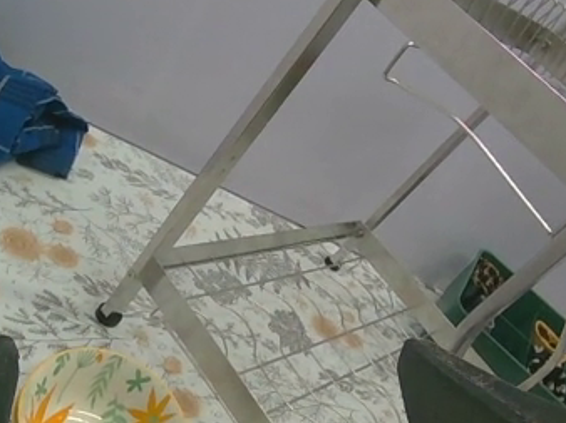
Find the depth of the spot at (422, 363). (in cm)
About 14.0 centimetres
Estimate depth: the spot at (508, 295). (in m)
About 0.367 metres
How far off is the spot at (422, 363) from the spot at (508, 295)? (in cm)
About 24.6 centimetres
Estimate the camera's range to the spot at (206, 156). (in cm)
About 85.2 centimetres
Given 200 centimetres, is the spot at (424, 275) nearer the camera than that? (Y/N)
Y
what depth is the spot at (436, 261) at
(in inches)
About 40.3 inches
